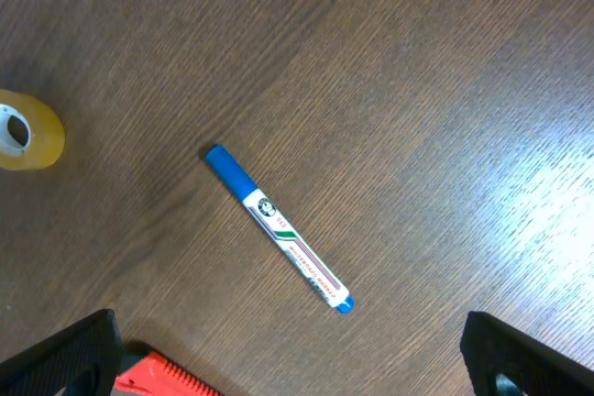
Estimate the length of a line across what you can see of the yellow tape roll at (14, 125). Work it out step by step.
Actual size ≈ 5.2 cm
Edges: (7, 168), (23, 95)
Size in pixels = √((23 - 7)² + (168 - 95)²) = 75 px
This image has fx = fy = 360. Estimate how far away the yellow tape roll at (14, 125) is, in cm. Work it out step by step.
Depth = focal length × actual size / size in pixels = 360 × 5.2 / 75 = 25.0 cm
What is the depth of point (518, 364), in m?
0.073
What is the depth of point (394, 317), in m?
0.247
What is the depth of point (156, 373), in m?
0.254
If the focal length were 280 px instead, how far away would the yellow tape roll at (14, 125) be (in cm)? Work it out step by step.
Depth = focal length × actual size / size in pixels = 280 × 5.2 / 75 = 19.4 cm
